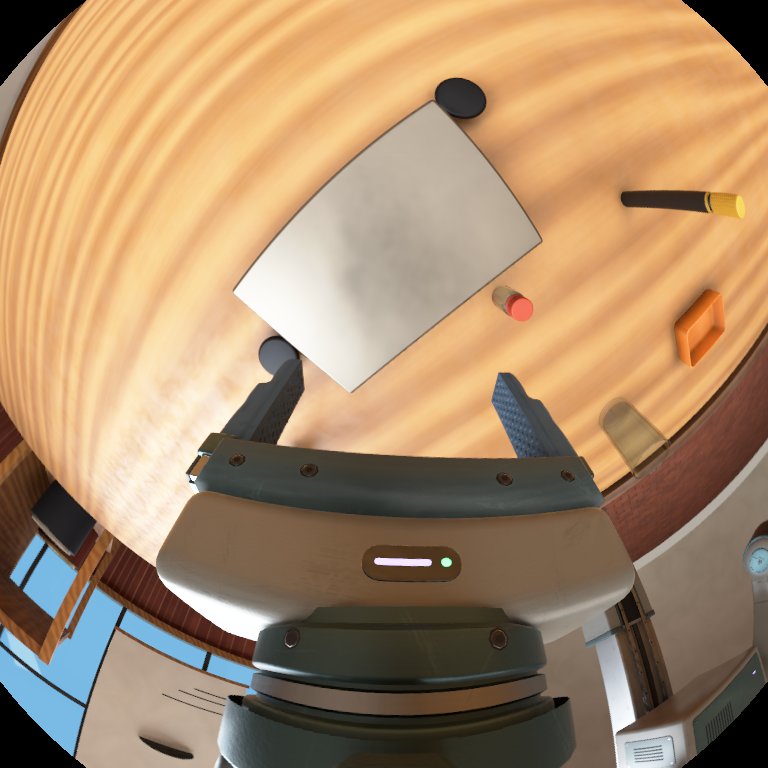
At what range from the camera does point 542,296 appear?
224 mm

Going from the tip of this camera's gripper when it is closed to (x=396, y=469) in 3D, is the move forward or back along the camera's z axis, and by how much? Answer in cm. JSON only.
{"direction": "back", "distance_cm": 9.1}

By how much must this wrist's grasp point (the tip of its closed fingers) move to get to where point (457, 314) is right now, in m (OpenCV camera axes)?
(0.053, -0.057, 0.074)

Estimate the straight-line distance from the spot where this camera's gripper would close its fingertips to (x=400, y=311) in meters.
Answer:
0.067

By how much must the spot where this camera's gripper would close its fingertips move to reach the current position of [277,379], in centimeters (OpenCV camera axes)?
(-6.1, 0.0, -2.7)

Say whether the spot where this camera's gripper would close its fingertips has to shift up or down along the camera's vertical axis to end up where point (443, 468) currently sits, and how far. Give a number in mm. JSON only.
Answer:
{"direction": "down", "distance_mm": 24}

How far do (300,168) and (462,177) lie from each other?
126 mm

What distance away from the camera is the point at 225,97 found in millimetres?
140

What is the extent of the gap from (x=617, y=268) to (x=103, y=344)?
60.5cm

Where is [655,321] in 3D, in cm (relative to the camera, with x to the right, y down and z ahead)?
(30.1, -6.9, 22.0)

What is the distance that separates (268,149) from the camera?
0.564 ft

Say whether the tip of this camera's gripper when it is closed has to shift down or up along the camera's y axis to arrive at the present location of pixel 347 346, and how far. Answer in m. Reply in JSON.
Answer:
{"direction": "up", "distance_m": 0.027}

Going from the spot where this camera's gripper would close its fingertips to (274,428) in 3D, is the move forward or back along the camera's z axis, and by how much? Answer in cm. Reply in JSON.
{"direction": "back", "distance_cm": 4.1}

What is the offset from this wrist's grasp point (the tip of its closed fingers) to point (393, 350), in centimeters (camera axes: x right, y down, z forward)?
(-0.2, -2.4, 6.0)

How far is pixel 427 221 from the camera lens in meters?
0.172

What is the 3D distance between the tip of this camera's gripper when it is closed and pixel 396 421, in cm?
13.5

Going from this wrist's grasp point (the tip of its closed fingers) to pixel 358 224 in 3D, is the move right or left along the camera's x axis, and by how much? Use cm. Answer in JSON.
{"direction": "left", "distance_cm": 2.6}

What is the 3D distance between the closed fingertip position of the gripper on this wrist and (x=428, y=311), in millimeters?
71

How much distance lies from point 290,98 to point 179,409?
0.354 metres

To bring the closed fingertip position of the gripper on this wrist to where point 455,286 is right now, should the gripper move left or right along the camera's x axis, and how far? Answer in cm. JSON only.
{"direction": "right", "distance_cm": 4.2}
